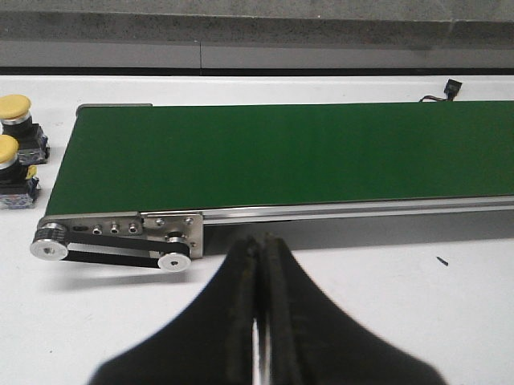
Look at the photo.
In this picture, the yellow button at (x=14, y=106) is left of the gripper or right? Left
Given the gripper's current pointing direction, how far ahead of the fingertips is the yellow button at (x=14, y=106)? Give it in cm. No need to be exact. 32 cm
